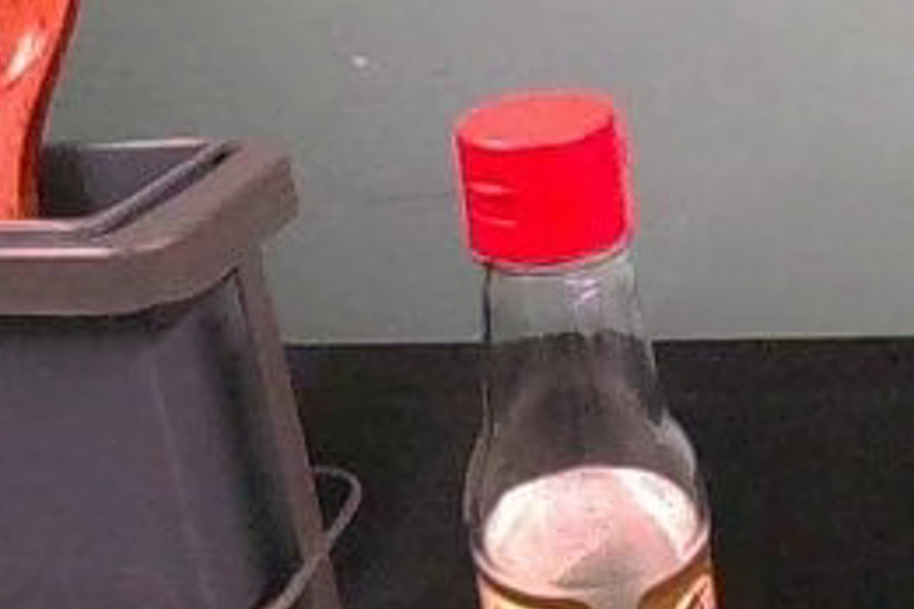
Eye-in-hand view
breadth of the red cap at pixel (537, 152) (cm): 3
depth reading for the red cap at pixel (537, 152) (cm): 24
